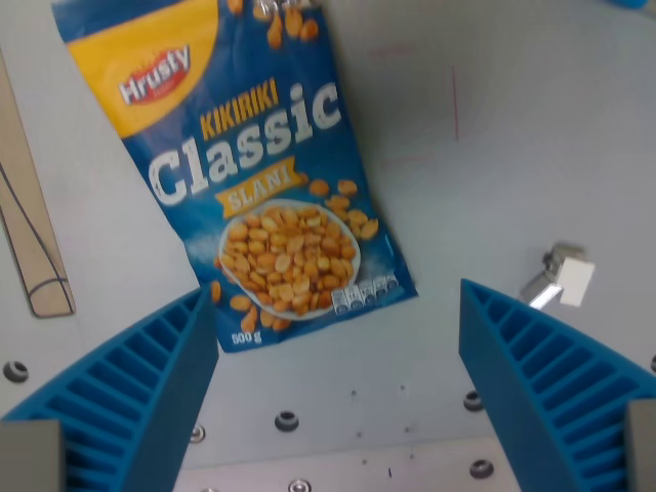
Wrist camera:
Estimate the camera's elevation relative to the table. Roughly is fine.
The camera is at 39 centimetres.
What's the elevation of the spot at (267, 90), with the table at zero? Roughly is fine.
Its height is 4 centimetres.
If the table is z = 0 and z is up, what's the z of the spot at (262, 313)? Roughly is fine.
Its height is 2 centimetres.
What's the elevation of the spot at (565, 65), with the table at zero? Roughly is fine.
It's 0 centimetres up.
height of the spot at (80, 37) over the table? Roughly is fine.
It's 3 centimetres up.
